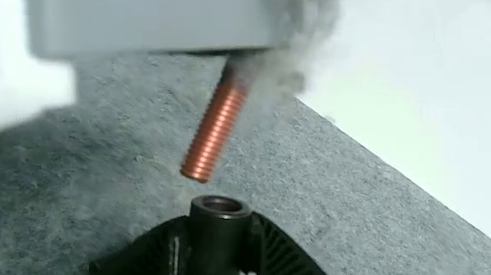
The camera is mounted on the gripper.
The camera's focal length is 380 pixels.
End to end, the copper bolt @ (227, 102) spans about 1.2 in.
